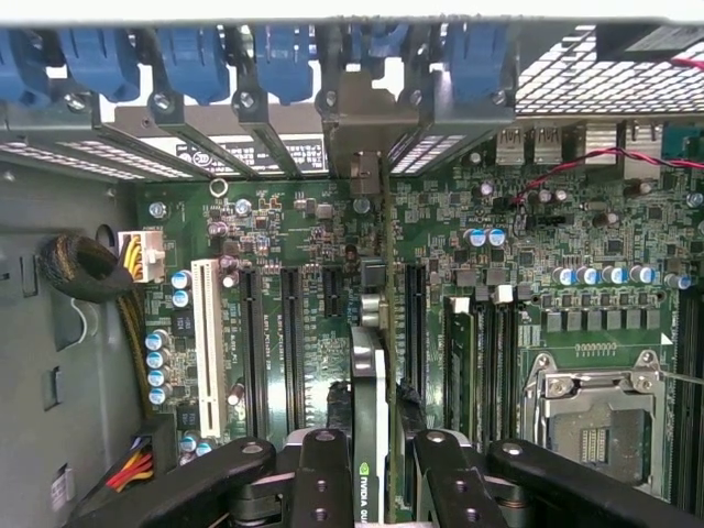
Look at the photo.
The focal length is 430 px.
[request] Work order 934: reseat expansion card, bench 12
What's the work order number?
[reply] The work order number is 934.
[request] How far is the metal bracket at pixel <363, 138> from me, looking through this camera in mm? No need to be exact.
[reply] about 125 mm
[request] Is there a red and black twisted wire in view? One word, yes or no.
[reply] Yes
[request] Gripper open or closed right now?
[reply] Partly open, around a card
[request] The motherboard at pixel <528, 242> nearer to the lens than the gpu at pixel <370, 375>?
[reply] no
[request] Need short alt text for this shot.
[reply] Robot gripper inside an open computer case
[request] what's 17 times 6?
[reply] 102
